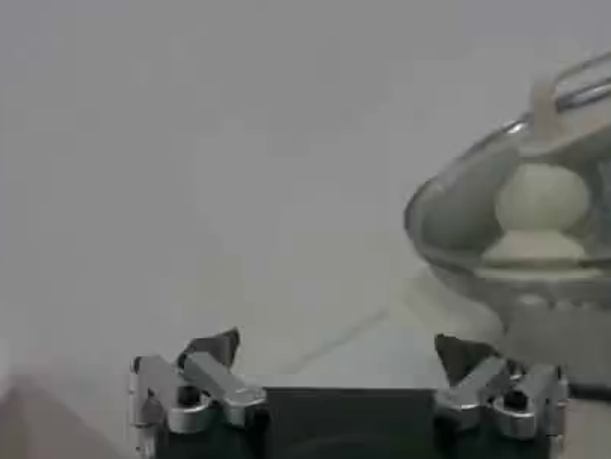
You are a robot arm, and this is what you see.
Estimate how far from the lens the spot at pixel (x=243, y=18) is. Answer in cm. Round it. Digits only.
59
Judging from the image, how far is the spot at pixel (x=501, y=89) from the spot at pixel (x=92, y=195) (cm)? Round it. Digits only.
54
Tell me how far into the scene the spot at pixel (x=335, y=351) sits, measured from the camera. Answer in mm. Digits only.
687
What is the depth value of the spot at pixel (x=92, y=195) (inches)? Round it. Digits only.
25
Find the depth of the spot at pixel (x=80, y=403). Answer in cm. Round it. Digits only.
70
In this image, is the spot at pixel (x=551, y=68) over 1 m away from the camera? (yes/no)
No.
